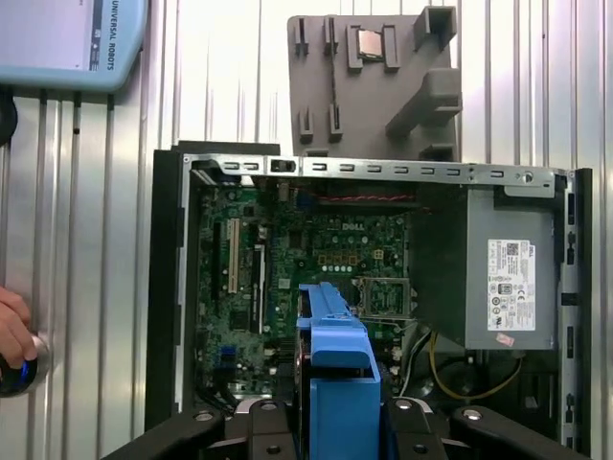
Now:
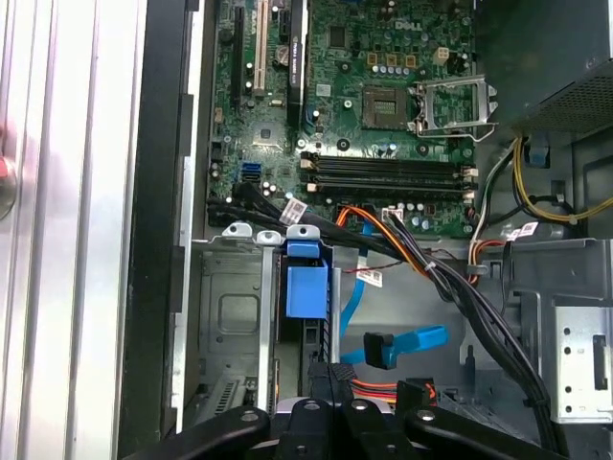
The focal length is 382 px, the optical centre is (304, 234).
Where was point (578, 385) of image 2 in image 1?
out of view
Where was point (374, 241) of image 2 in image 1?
hidden
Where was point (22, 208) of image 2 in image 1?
[54, 371]
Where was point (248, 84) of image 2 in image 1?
[224, 286]
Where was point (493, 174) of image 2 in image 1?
[417, 347]
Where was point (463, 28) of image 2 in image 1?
[397, 227]
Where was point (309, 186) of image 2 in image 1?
[271, 370]
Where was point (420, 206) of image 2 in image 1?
hidden
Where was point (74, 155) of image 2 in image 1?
[92, 333]
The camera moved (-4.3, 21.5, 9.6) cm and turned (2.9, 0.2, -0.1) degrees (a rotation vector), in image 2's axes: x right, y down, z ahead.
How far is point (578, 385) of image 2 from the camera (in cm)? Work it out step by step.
Match in image 1: out of view, so can't triangulate
Depth by eye ≈ 19.8 cm
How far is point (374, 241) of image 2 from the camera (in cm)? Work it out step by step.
Match in image 1: hidden, so can't triangulate
Depth by eye ≈ 29.1 cm
